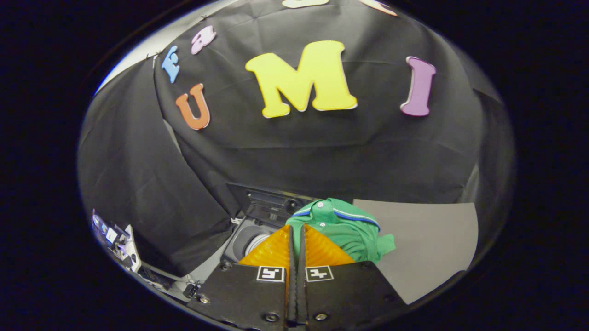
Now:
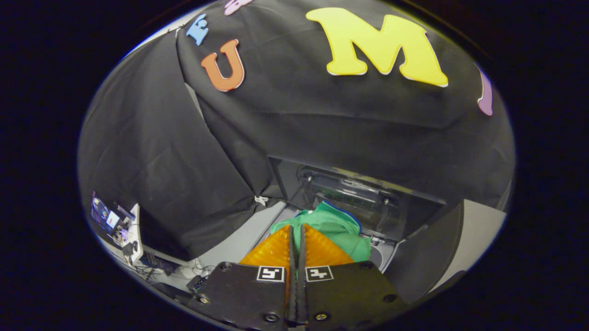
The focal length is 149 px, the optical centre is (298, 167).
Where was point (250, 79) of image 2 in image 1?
[214, 120]
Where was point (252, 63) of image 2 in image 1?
[214, 107]
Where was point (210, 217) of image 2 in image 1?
[194, 238]
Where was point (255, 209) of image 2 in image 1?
[233, 230]
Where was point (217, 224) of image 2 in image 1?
[202, 244]
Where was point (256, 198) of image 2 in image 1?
[233, 220]
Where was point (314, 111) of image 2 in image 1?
[261, 146]
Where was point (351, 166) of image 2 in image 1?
[299, 185]
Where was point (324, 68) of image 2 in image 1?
[261, 113]
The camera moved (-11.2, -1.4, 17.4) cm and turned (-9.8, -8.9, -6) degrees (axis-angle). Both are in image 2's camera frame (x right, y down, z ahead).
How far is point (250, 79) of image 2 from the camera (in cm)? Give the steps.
In image 1: (214, 120)
Lens distortion: too large to triangulate
Estimated depth ≈ 49.9 cm
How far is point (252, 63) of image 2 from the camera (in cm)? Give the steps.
In image 1: (214, 107)
Lens distortion: too large to triangulate
Estimated depth ≈ 42.1 cm
